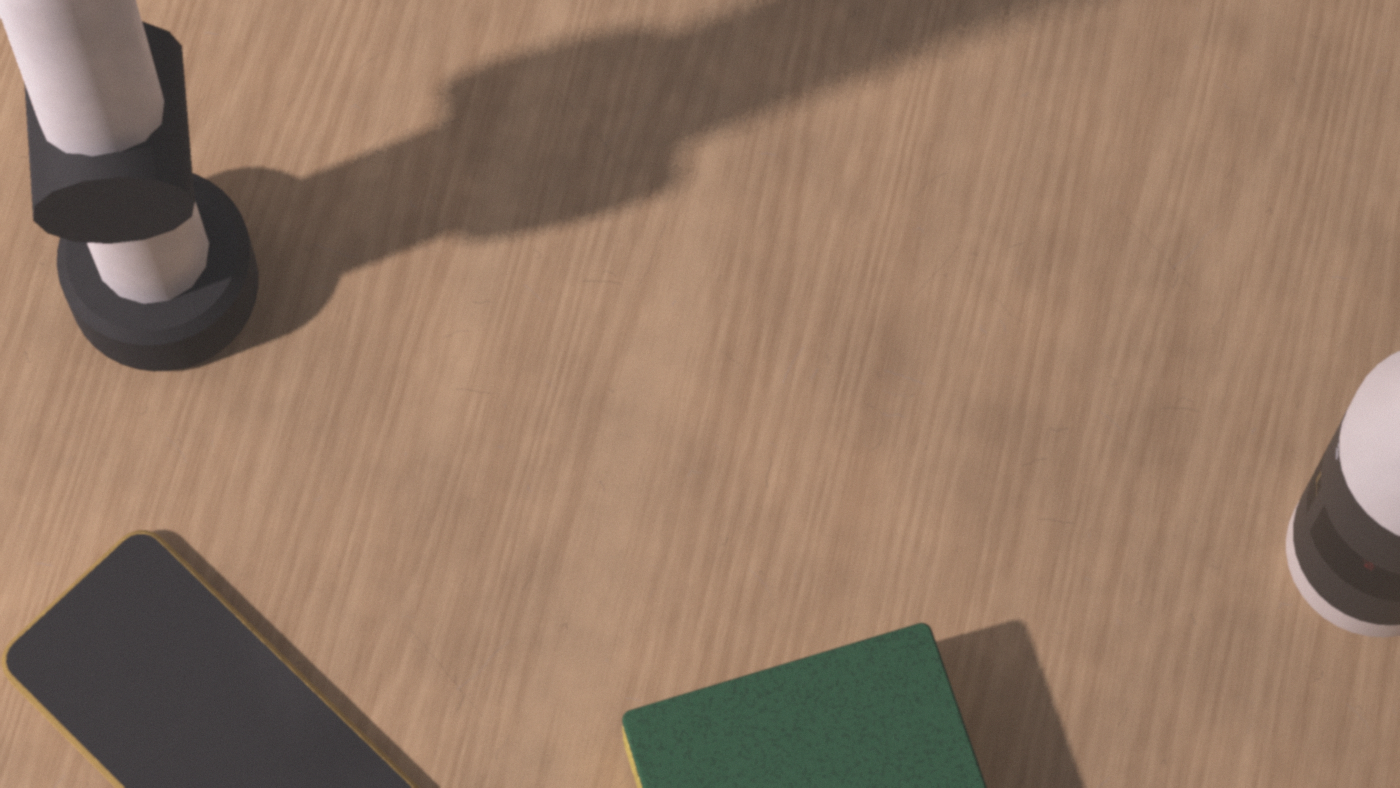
### Determine the distance from pixel <1360, 429> to pixel <313, 316>. (in m)
0.39 metres

### How much distance separates the camera from pixel <232, 233>? (in m)
1.25 metres

### Depth estimate for pixel <1360, 429>, please. (in m)
1.13 metres

### Tell me the distance between pixel <415, 664> and pixel <232, 233>. (in m)
0.17 metres

